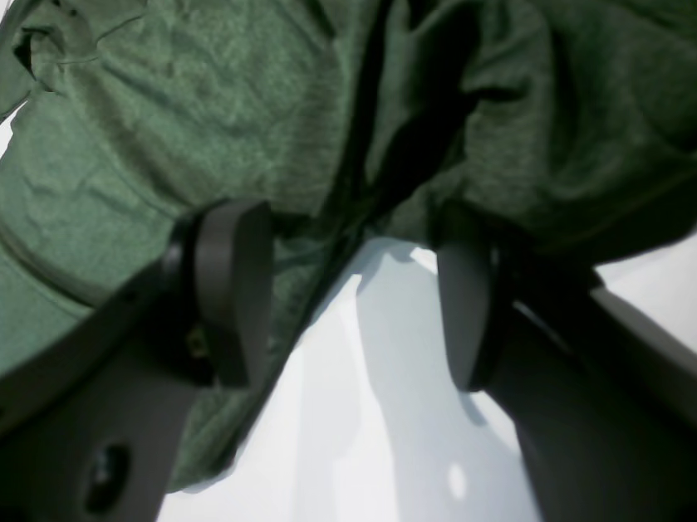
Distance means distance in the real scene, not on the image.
Say how far the point at <228, 424> is from the point at <76, 425>.
127 millimeters
How far is the point at <295, 356> located from the point at <694, 67>?
146 millimeters
Tell me how far it is between the point at <423, 416> and the point at <688, 205>.
90 millimeters
